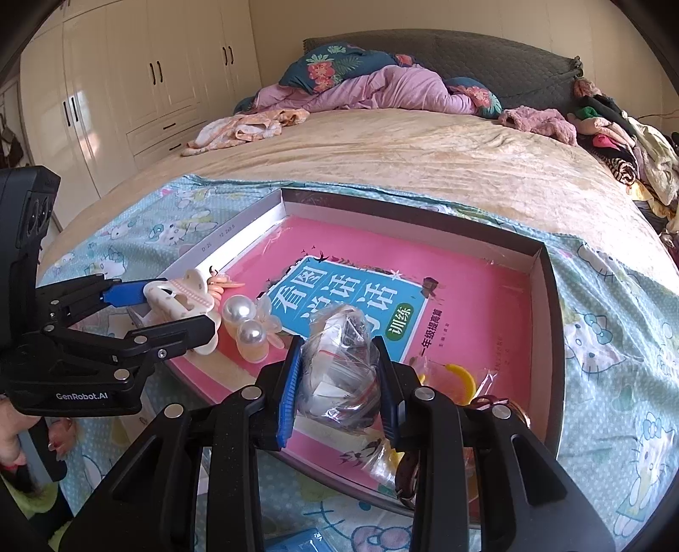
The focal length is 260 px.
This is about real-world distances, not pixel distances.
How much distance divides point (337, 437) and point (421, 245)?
19.0cm

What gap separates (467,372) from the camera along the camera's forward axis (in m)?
0.134

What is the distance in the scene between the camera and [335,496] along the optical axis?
0.102 metres

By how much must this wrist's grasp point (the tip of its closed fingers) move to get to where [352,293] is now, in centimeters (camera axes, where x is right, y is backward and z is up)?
(1.1, -7.7, 2.5)

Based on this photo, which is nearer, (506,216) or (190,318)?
(190,318)

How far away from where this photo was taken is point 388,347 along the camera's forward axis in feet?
0.555

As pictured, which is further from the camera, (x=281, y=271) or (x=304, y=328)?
(x=281, y=271)

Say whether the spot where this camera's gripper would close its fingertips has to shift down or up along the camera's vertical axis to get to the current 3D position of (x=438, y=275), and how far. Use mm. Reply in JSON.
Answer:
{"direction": "up", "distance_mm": 39}

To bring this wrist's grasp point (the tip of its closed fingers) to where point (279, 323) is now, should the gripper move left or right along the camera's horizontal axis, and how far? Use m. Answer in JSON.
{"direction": "left", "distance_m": 0.039}

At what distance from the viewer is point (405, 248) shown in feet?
0.808

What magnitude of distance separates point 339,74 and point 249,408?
1.411m

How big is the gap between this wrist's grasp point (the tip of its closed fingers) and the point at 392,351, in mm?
53

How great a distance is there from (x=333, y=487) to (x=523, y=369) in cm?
14.5

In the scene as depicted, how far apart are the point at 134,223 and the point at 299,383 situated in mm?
492

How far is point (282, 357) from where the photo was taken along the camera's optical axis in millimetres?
170

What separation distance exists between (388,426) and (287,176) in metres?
0.435

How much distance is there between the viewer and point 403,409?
71 mm

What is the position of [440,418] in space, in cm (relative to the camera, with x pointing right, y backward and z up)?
(2.9, -6.2, -3.9)

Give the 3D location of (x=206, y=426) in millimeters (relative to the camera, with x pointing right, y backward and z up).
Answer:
(-39, -61, -44)

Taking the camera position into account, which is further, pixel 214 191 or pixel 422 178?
pixel 214 191

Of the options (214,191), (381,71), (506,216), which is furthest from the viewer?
(381,71)

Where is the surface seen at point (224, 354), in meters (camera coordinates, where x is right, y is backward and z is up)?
(-0.083, -0.174, -0.055)

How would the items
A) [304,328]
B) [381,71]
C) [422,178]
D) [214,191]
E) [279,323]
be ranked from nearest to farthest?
1. [279,323]
2. [304,328]
3. [422,178]
4. [214,191]
5. [381,71]

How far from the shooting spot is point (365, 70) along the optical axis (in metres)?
1.016

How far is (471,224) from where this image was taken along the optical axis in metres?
0.217

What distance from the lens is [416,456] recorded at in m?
0.087

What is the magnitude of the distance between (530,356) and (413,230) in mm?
160
